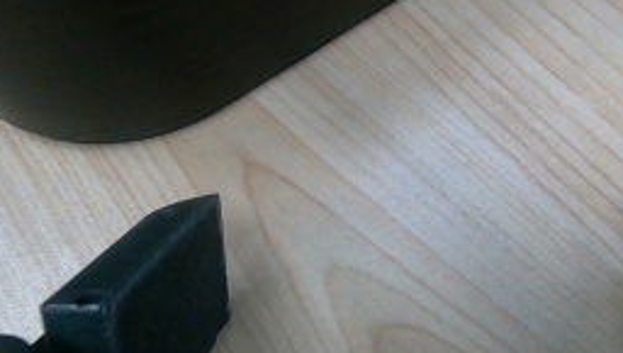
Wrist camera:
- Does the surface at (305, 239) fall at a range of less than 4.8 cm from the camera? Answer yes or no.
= No.
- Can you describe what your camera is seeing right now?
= I see a pale surface with a wood-grain pattern. A dark object with a rounded corner is partly in view at the top left, and a black angular part, probably a finger of my gripper, reaches in from the bottom left.
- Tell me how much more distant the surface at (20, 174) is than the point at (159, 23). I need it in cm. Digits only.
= 2.4
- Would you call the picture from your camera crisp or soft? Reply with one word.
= Soft
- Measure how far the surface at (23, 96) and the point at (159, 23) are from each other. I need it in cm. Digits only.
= 3.3
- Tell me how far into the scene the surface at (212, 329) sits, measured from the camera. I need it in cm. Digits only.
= 8.8
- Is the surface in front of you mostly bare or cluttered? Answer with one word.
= Bare
